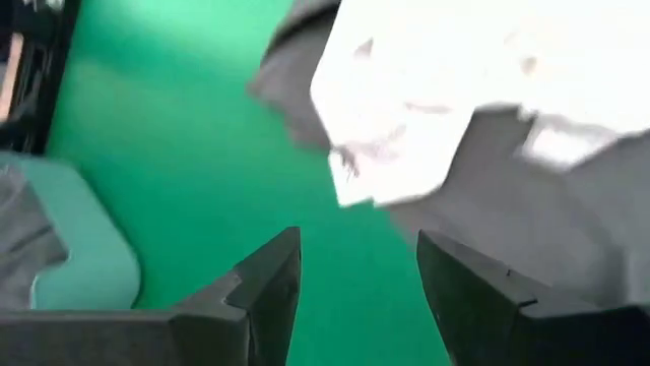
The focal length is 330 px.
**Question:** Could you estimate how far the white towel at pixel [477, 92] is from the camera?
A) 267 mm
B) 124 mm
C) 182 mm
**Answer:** C

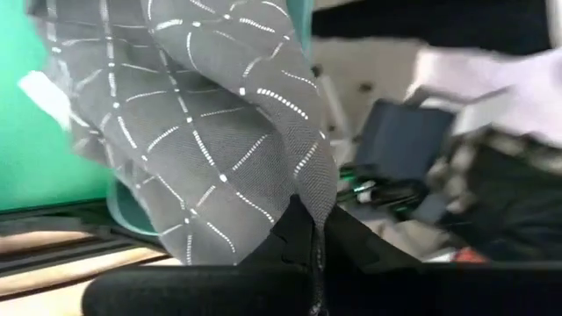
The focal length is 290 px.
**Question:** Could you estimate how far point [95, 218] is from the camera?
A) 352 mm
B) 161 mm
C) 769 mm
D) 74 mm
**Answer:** A

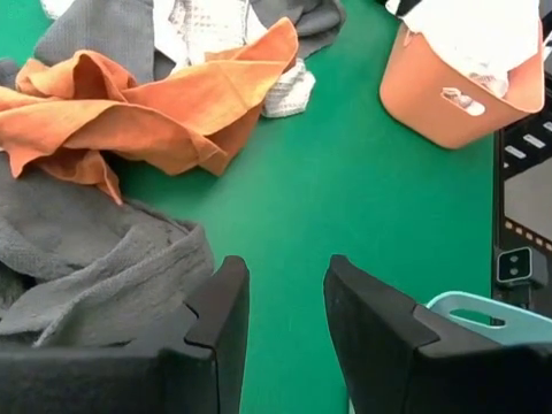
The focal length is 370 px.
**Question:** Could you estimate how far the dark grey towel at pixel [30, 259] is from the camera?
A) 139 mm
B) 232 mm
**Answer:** B

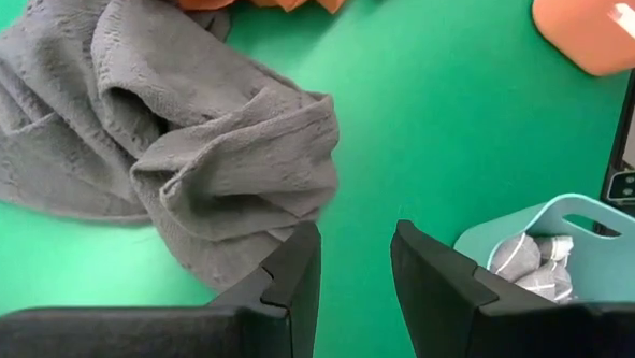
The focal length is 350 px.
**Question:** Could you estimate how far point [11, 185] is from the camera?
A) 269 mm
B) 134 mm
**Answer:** A

